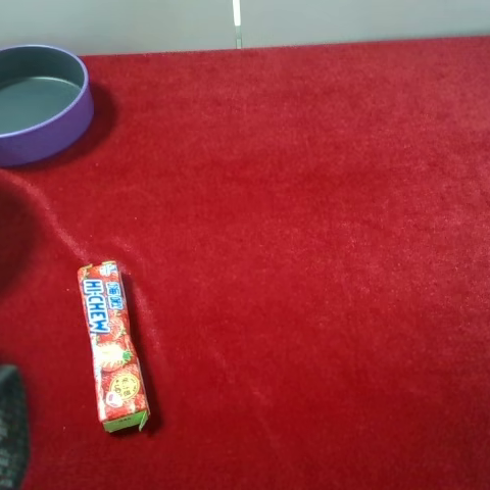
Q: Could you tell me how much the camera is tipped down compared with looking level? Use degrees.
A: About 49 deg
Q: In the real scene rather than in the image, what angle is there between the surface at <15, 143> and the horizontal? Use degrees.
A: About 86 deg
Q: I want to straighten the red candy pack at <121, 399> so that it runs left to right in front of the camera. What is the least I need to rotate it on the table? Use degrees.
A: About 73 deg
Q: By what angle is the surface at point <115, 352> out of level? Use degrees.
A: About 1 deg
